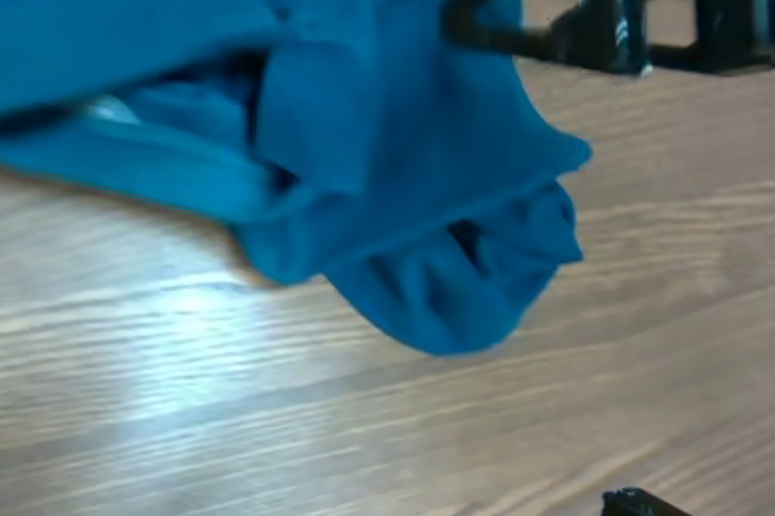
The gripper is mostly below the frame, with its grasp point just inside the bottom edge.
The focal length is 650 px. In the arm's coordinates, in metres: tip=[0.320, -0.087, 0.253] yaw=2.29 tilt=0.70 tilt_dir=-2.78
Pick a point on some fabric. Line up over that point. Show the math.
Fabric: at (206, 70)
Where the gripper would land: (155, 433)
Gap right in the image ≈ 0.012 m
Gap up in the image ≈ 0.181 m
Image right, in the arm's axes = (cos(yaw), sin(yaw)) = (cos(2.29), sin(2.29)) = (-0.659, 0.752)
Image up, in the arm's axes = (-sin(yaw), cos(yaw)) = (-0.752, -0.659)
Move = gap right · image right + gap up · image up = 0.012 · (-0.659, 0.752) + 0.181 · (-0.752, -0.659) = (-0.144, -0.110) m
New position = tip + move = (0.320, -0.087) + (-0.144, -0.110) = (0.176, -0.197) m
Length of the move = √((-0.144)² + (-0.110)²) = 0.181 m
Lined up already (within 0.02 m)? 0.181 ≥ 0.02, so no
